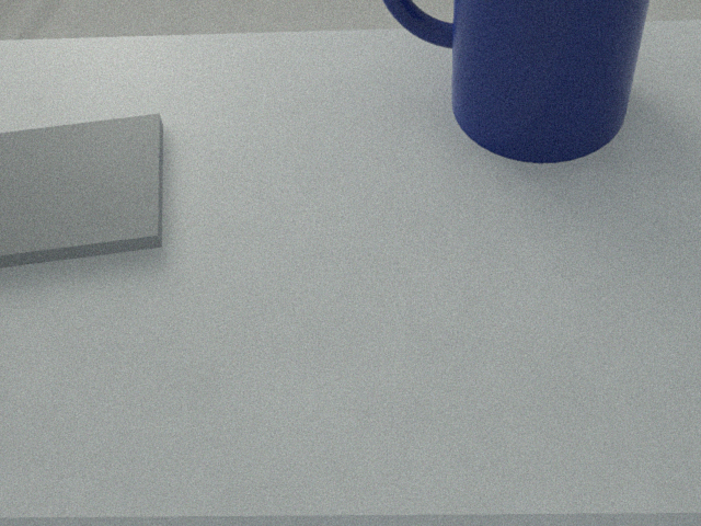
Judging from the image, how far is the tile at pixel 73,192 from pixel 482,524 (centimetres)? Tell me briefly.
It's about 19.2 centimetres.

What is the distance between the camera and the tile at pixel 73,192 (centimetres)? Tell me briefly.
Roughly 36.2 centimetres from the viewpoint.

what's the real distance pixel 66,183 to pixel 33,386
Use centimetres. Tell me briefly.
It comes to 8.5 centimetres.

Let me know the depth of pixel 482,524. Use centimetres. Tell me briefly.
Maybe 28.4 centimetres.

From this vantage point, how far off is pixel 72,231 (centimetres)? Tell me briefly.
The camera is 35.0 centimetres from pixel 72,231.

